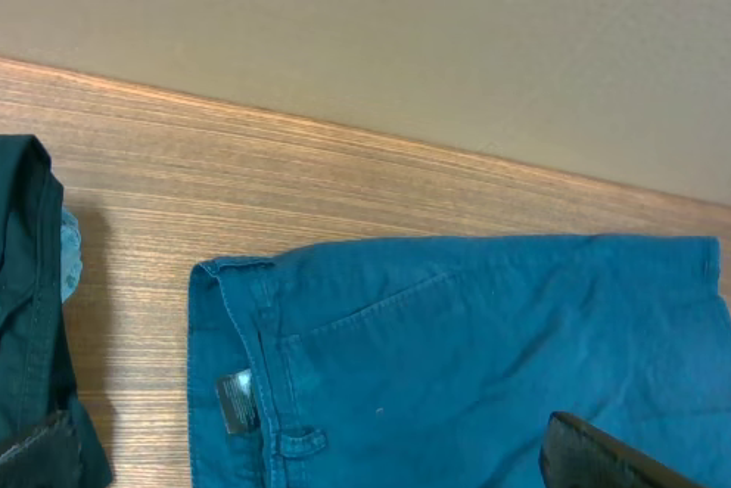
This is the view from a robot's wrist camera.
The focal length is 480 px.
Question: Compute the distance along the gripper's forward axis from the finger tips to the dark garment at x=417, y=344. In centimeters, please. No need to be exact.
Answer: Roughly 21 cm.

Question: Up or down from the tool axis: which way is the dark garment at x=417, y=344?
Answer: Move the gripper down.

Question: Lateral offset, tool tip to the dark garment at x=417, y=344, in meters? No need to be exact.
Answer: Approximately 0.07 m right.

